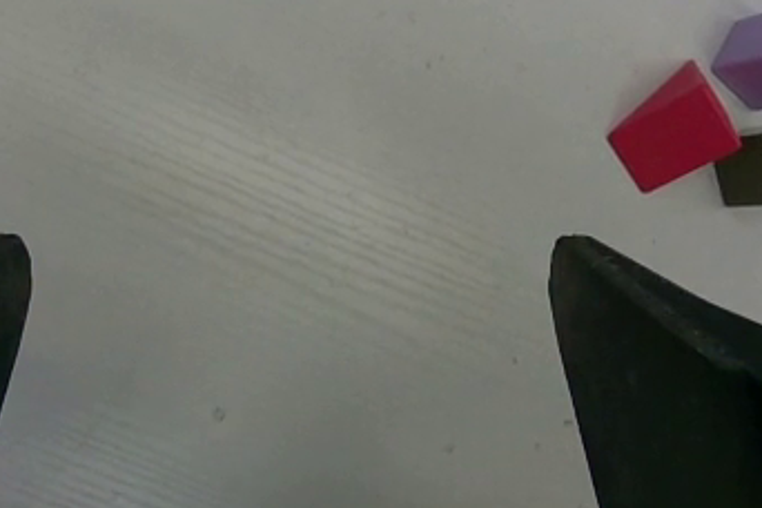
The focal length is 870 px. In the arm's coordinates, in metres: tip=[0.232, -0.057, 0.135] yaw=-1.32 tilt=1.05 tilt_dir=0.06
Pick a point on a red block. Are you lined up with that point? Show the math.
Red block: at (678, 130)
Going straight down, the gripper lands at: (155, 301)
Gap right in the picture ≈ 0.193 m
Gap up in the picture ≈ 0.066 m
Picture right, in the arm's axes = (cos(yaw), sin(yaw)) = (cos(-1.32), sin(-1.32)) = (0.248, -0.969)
Picture up, in the arm's axes = (-sin(yaw), cos(yaw)) = (0.969, 0.248)
Move = gap right × picture right + gap up × picture up = 0.193 × (0.248, -0.969) + 0.066 × (0.969, 0.248) = (0.112, -0.171) m
New position = tip + move = (0.232, -0.057) + (0.112, -0.171) = (0.344, -0.228) m
Length of the move = √(0.112² + (-0.171)²) = 0.204 m
Lined up (within 0.02 m)? 0.204 ≥ 0.02, so no
